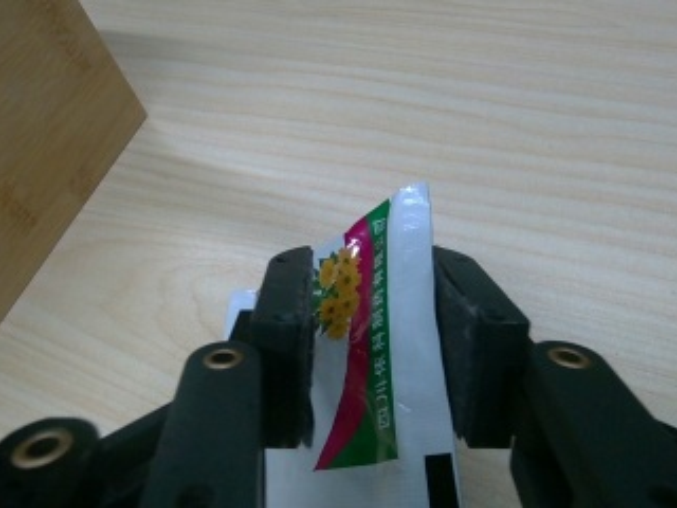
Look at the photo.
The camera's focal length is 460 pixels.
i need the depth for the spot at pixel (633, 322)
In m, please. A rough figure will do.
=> 0.14 metres
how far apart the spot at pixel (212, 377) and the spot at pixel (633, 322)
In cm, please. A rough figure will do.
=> 13 centimetres
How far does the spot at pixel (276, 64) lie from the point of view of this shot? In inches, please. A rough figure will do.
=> 9 inches
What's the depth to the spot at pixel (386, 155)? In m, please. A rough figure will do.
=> 0.18 metres
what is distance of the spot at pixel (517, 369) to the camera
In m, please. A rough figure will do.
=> 0.07 metres
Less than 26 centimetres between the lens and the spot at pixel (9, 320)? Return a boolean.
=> True
